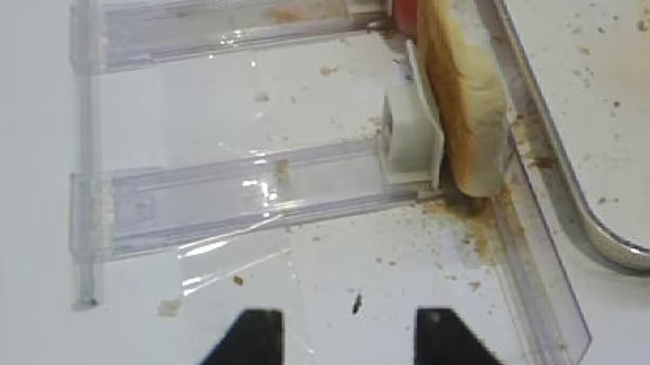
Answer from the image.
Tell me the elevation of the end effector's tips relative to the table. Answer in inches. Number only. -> 6.3
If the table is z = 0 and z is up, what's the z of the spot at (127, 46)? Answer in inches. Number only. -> 0.0
